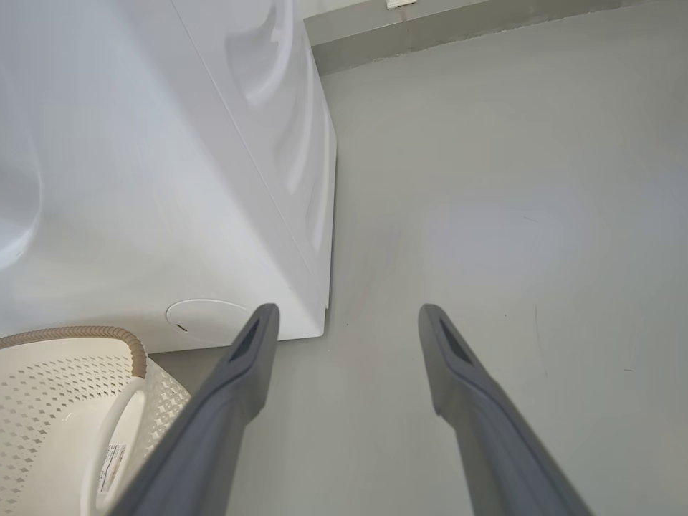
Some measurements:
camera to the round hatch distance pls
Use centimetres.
38.5cm.
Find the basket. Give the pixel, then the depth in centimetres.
(50, 416), 46.0cm
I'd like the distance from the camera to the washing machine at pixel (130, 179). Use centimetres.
23.5cm.
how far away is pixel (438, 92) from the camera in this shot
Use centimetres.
69.3cm.
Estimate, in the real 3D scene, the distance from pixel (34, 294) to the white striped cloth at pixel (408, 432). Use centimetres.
Can't see any white striped cloth.
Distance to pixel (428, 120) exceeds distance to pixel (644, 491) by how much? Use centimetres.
37.1cm.
